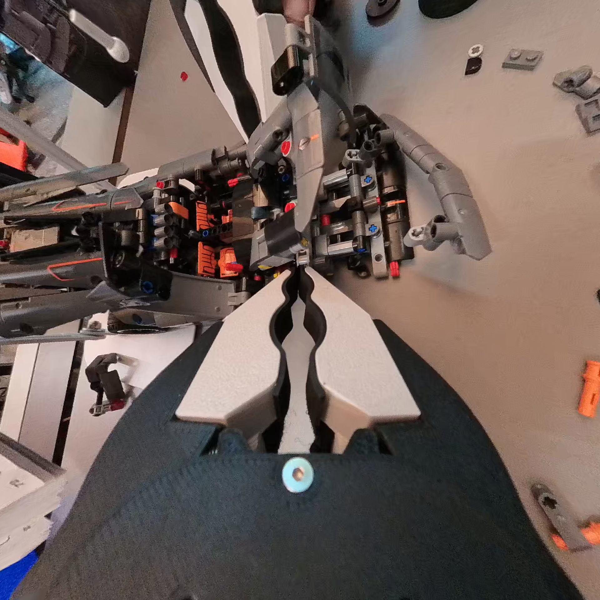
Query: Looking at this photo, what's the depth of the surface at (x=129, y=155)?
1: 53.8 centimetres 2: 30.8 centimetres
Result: 2
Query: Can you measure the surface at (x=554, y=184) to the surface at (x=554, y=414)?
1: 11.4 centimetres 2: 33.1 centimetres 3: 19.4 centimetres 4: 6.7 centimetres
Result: 1
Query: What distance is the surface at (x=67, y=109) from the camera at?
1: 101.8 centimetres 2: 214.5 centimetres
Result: 2
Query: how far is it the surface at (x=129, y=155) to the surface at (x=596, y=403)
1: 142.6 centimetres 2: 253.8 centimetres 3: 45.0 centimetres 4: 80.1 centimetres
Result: 3
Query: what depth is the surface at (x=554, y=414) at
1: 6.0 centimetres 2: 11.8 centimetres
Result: 2
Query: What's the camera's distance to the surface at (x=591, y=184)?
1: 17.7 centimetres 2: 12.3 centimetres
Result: 2
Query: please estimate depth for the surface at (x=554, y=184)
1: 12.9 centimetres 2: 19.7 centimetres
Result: 1
